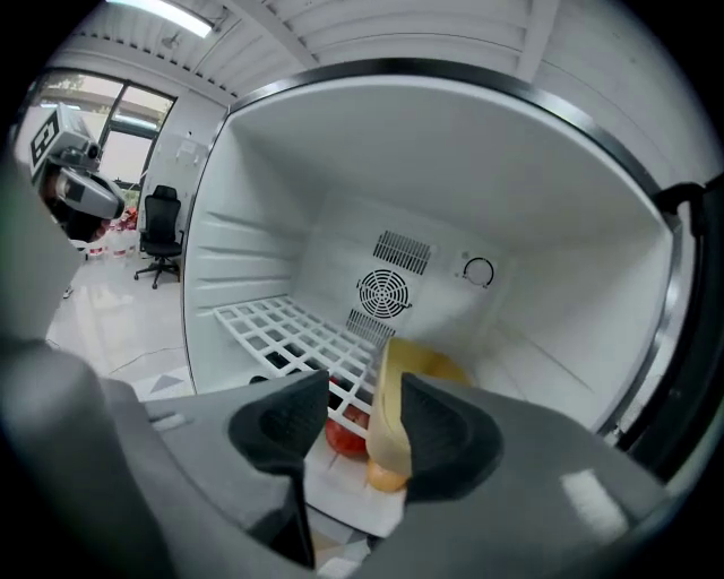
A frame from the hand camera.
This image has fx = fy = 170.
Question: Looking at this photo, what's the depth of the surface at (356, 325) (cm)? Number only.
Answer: 30.5

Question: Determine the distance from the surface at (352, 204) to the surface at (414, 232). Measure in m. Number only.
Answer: 0.122

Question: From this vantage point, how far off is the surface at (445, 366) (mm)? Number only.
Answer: 224

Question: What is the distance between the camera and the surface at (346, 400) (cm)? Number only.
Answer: 15.7

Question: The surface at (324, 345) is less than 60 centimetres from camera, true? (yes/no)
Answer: Yes.

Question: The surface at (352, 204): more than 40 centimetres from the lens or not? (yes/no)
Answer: No.

